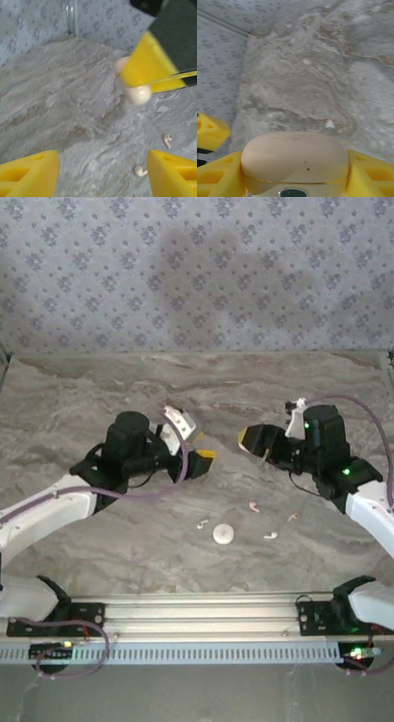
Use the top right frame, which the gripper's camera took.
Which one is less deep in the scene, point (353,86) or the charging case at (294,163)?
The charging case at (294,163).
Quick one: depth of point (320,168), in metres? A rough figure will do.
Approx. 0.07 m.
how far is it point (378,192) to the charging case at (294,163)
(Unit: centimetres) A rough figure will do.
Approx. 3 cm.
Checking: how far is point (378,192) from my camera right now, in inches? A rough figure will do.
Approx. 2 in.
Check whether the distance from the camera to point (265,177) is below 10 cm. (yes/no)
Yes.
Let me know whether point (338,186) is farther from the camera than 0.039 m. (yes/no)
Yes.
